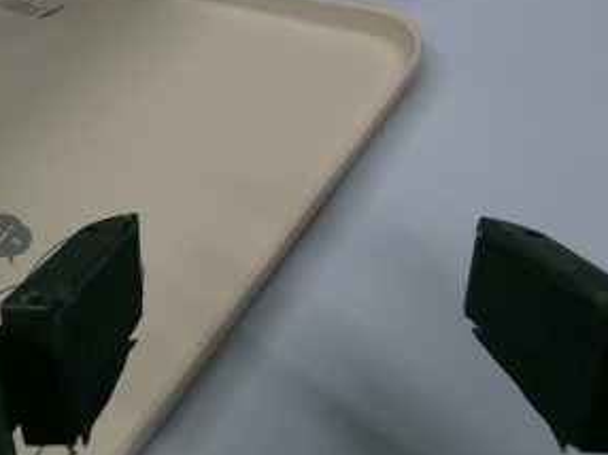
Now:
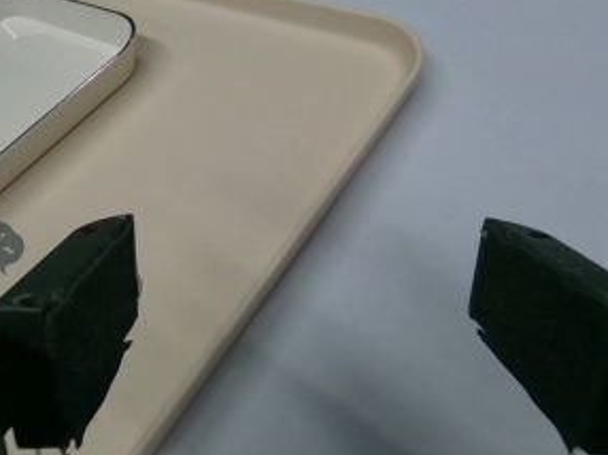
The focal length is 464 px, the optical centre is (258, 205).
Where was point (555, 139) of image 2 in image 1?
[557, 130]
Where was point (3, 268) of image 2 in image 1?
[11, 259]
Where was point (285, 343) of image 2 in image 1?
[280, 334]
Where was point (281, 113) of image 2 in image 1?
[281, 108]
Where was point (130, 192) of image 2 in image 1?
[131, 185]
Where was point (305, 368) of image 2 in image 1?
[298, 359]
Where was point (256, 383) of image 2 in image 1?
[249, 373]
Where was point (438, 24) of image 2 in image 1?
[441, 17]
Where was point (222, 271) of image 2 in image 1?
[218, 263]
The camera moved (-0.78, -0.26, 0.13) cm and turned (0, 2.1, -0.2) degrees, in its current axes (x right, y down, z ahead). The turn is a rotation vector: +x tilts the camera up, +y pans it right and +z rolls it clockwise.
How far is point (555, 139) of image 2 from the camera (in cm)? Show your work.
In image 1: (557, 130)
Lens distortion: small
Without the rotation = (557, 130) rotated by (0, -2.1, 0.2) degrees = (534, 133)
Disparity in x = 534 - 555 = -21 px
Pixels from centre = 534 - 258 = 276 px
Depth = (focal length * move right - pixels from centre * move ahead) / disparity = (464 * (-0.78) - 276 * 0.13) / (-21) = (-361.92 - 35.88) / (-21) = -397.8 / (-21) = 18.9 cm
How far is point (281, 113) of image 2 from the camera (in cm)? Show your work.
In image 1: (281, 108)
Lens distortion: small
Without the rotation = (281, 108) rotated by (0, -2.1, 0.2) degrees = (264, 108)
Disparity in x = 264 - 281 = -17 px
Pixels from centre = 264 - 258 = 6 px
Depth = (focal length * move right - pixels from centre * move ahead) / disparity = (464 * (-0.78) - 6 * 0.13) / (-17) = (-361.92 - 0.78) / (-17) = -362.7 / (-17) = 21.3 cm
